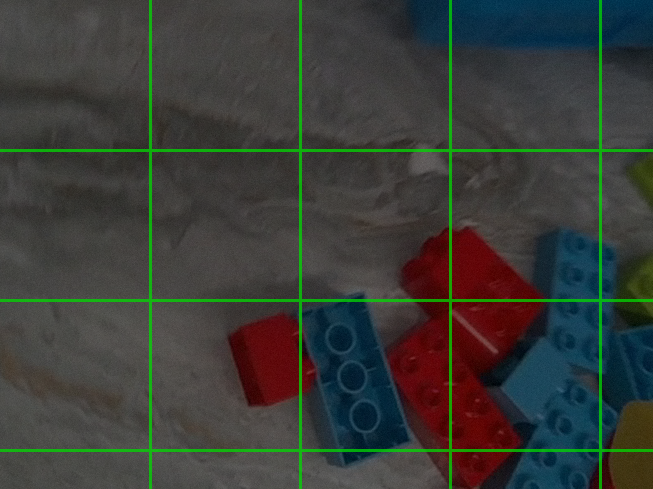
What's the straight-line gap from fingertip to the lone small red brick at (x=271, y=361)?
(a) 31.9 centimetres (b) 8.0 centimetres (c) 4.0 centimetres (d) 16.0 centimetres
(d)
